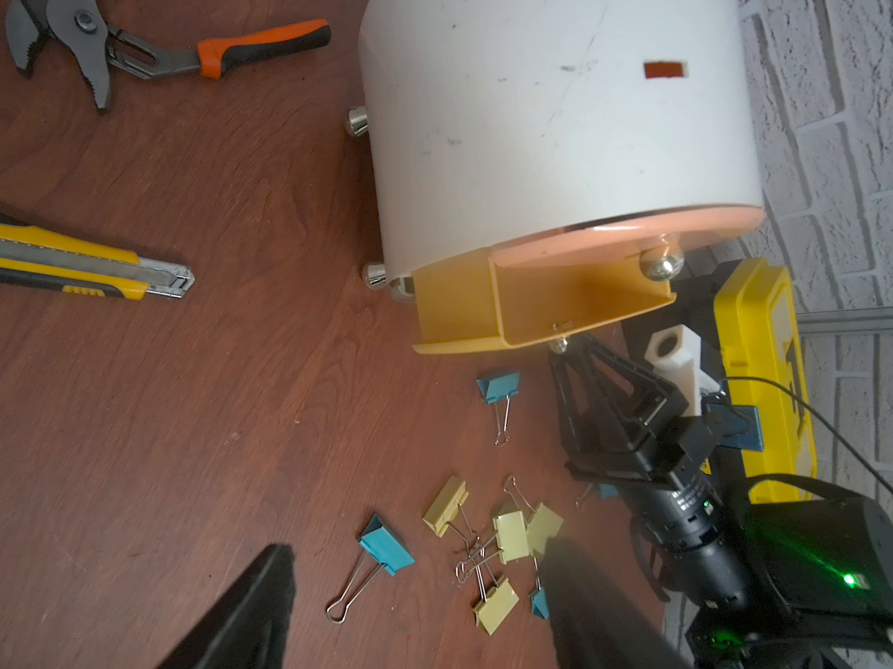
in-plane offset from the gripper's centerline to the yellow utility knife at pixel (19,254)	Left by 218 millimetres, up by 30 millimetres
